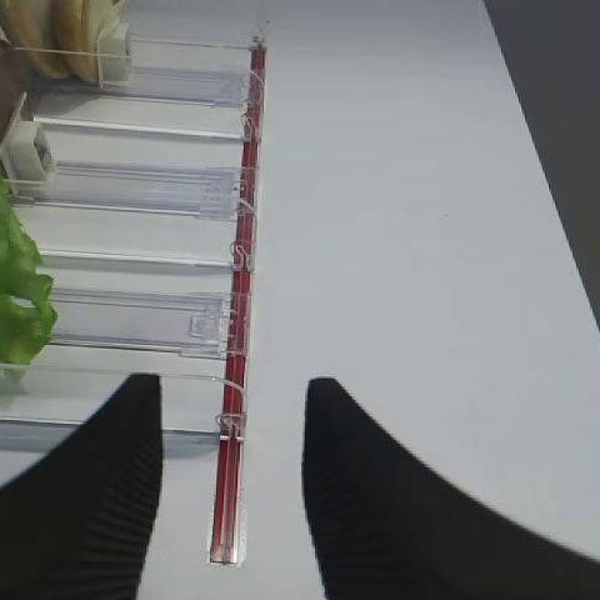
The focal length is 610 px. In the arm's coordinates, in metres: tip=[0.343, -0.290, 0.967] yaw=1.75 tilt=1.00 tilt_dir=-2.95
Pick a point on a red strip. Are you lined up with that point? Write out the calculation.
Red strip: pixel (236, 375)
Where the gripper would land if it went straight down: (242, 573)
Error right in the picture ≈ -0.002 m
Error up in the picture ≈ 0.094 m
Picture right, in the arm's axes = (cos(yaw), sin(yaw)) = (cos(1.75), sin(1.75)) = (-0.178, 0.984)
Picture up, in the arm's axes = (-sin(yaw), cos(yaw)) = (-0.984, -0.178)
Move = error right × picture right + error up × picture up = -0.002 × (-0.178, 0.984) + 0.094 × (-0.984, -0.178) = (-0.092, -0.019) m
New position = tip + move = (0.343, -0.290) + (-0.092, -0.019) = (0.251, -0.309) m
Distance to move = √((-0.092)² + (-0.019)²) = 0.094 m
Lined up (within 0.02 m)? 0.094 ≥ 0.02, so no
